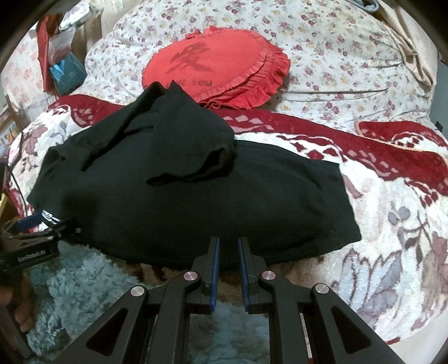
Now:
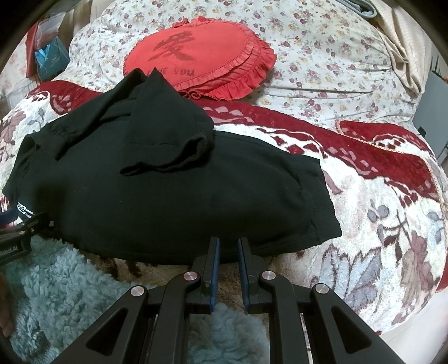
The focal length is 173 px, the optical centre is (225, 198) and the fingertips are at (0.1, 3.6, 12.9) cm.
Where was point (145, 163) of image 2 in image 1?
[171, 174]
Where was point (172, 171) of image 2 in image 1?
[197, 180]
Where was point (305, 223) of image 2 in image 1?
[326, 228]
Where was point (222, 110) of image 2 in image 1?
[242, 119]
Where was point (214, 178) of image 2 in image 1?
[239, 186]
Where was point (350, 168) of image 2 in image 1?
[370, 171]
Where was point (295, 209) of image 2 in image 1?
[317, 214]
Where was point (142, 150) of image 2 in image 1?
[167, 161]
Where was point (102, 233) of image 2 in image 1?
[131, 240]
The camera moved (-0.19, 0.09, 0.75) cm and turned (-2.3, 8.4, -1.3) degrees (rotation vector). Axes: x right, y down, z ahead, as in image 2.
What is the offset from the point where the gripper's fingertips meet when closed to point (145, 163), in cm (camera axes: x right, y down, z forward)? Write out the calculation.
Match in image 1: (171, 174)
Lens distortion: small
Corrected for the turn = (171, 174) rotated by (2.3, -8.4, 1.3) degrees = (142, 164)
Disparity in x = 142 - 145 = -3 px, too small to triangulate
Depth: about 16.6 cm
Right of the camera: about -8.4 cm
Down from the camera: about -3.7 cm
From the fingertips = (right, down, depth) - fingertips = (-8.4, -3.7, 16.6) - (0.1, 3.6, 12.9) = (-8.5, -7.3, 3.7) cm
Between the fingers? no
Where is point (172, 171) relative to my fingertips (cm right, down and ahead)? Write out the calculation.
Match in image 1: (197, 180)
Lens distortion: small
Corrected for the turn = (197, 180) rotated by (2.3, -8.4, 1.3) degrees = (170, 171)
Disparity in x = 170 - 172 = -2 px, too small to triangulate
Depth: about 17.9 cm
Right of the camera: about -5.7 cm
Down from the camera: about -3.0 cm
From the fingertips = (right, down, depth) - fingertips = (-5.7, -3.0, 17.9) - (0.1, 3.6, 12.9) = (-5.8, -6.6, 5.0) cm
Between the fingers? no
